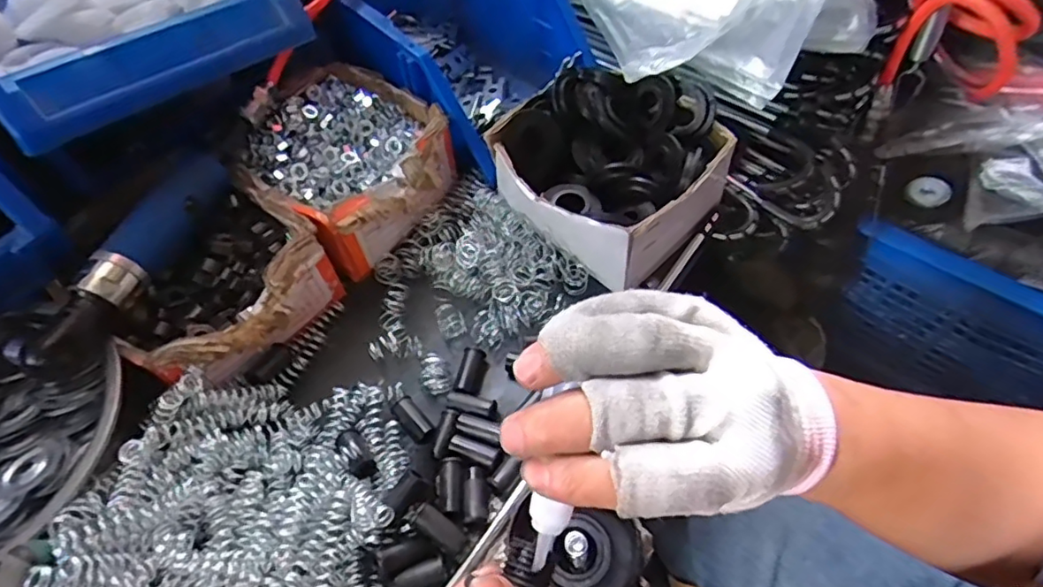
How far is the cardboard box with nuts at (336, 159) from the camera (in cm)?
48.9
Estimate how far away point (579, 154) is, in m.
0.411
